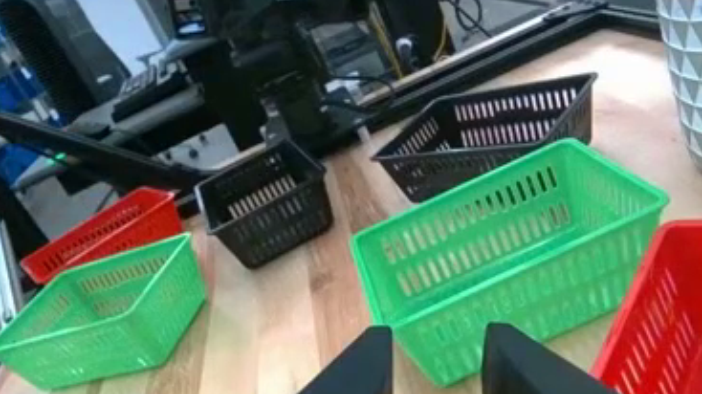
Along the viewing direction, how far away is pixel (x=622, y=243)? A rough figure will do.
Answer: around 0.30 m
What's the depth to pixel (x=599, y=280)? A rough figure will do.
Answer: around 0.31 m
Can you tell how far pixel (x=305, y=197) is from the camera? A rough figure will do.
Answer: around 0.56 m
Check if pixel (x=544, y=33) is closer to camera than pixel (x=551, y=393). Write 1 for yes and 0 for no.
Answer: 0
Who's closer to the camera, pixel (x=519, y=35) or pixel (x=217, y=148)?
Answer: pixel (x=519, y=35)
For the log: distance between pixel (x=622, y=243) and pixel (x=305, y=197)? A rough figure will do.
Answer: around 0.32 m
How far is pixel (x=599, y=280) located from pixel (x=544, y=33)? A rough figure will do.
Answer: around 0.59 m
